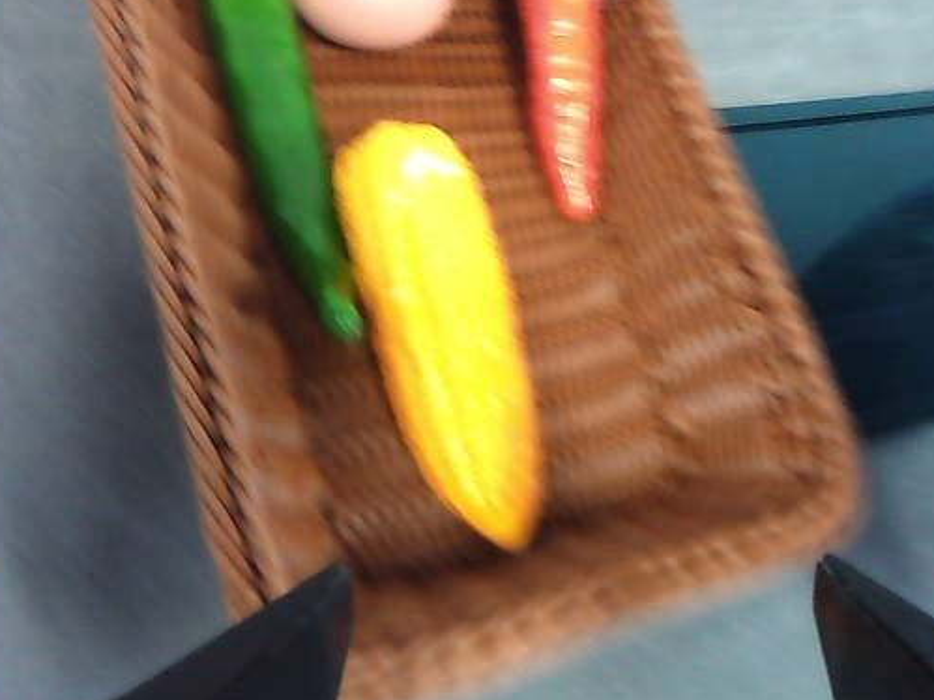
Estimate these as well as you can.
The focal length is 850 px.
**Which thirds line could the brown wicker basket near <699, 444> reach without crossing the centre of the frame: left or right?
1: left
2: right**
2: right

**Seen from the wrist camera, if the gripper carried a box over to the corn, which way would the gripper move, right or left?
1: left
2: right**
1: left

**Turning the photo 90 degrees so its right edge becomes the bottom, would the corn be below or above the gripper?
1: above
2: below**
1: above

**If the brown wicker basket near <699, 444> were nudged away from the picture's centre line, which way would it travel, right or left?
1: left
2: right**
2: right

